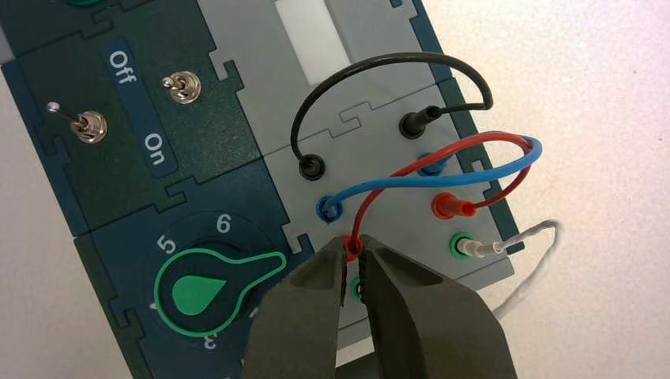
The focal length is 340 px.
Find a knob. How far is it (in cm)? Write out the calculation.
Position in the image: (207, 287)
Edge pixels: (186, 250), (242, 306)
Span in pixels = sqrt((242 - 186)**2 + (306 - 250)**2) = 79 px
True span ~ 3.7 cm
Depth = focal length * true span / span in pixels = 340 * 3.7 / 79 = 15.9 cm
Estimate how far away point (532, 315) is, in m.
0.264
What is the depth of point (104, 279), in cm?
17.5
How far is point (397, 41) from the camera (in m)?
0.177
